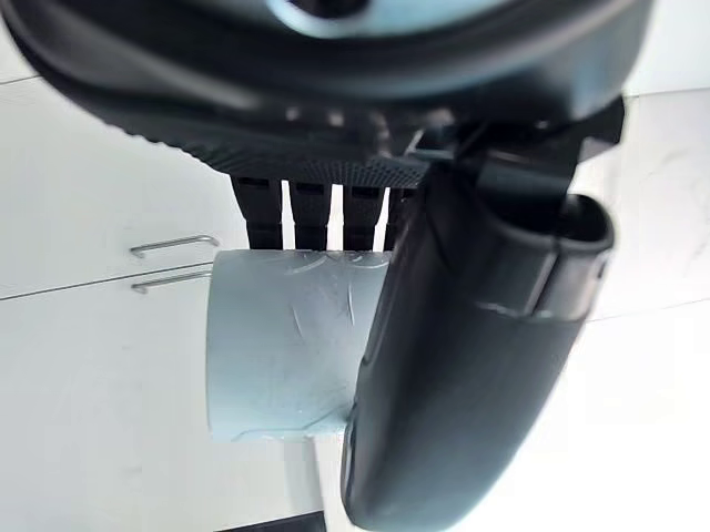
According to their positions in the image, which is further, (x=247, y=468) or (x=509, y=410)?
(x=247, y=468)

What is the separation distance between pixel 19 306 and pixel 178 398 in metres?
0.326

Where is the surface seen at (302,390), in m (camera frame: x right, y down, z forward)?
(-0.018, 0.031, 0.091)

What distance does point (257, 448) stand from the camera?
0.501 meters

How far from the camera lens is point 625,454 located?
0.676 m

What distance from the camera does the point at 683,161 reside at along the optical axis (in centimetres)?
73.7

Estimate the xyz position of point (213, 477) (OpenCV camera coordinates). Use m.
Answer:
(-0.230, 0.297, 0.501)

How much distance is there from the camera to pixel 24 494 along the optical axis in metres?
0.514

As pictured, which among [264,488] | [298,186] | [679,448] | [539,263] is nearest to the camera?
[539,263]

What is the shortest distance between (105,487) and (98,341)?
8.71 inches

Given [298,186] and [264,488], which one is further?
[264,488]

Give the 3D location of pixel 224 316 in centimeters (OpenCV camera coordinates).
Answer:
(-4.0, 1.1, 9.4)

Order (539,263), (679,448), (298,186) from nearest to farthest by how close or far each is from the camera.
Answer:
(539,263), (298,186), (679,448)

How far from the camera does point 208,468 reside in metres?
0.503

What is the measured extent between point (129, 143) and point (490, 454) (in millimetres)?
747

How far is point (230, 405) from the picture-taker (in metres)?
0.090

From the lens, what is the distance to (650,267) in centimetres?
71.5

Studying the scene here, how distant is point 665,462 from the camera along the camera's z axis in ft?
2.189

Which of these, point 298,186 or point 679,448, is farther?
point 679,448

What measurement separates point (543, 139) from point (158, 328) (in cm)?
62.0

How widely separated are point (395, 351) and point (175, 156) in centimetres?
66.6

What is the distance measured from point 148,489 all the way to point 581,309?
0.660m

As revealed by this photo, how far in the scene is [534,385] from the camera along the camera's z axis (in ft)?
0.173
